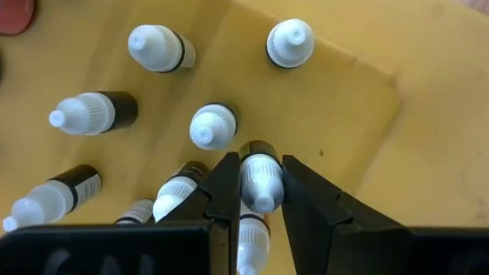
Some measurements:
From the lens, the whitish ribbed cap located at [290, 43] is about 3.7 inches away.
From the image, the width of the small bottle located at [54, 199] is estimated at 0.7 inches.
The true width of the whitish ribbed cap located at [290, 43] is 0.6 inches.
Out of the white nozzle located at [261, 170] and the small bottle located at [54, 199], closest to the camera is the white nozzle.
